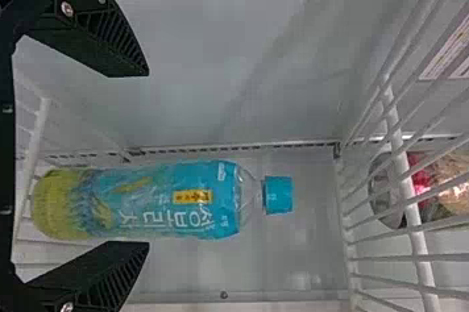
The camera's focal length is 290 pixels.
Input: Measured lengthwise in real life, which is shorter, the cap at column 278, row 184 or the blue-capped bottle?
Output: The cap
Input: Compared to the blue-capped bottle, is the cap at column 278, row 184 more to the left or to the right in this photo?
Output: Right
